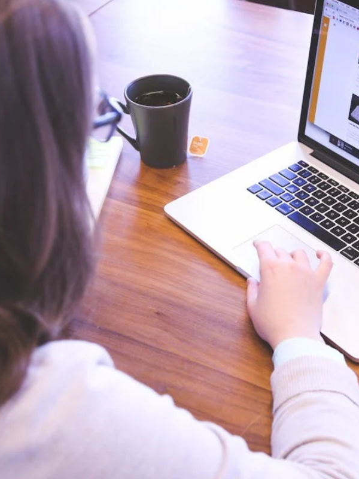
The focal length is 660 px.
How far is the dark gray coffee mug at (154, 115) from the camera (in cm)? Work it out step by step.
Endpoints: (155, 74), (155, 168)
Real size: about 14.9 cm
Size in pixels = 168 - 74 = 94 px
Depth = focal length * real size / size in pixels = 660 * 14.9 / 94 = 104.6 cm
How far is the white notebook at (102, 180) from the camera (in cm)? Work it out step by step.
Endpoints: (120, 136), (93, 216)
Real size: about 13.5 cm
Size in pixels = sqrt((120 - 93)^2 + (216 - 136)^2) = 84 px
Depth = focal length * real size / size in pixels = 660 * 13.5 / 84 = 106.1 cm
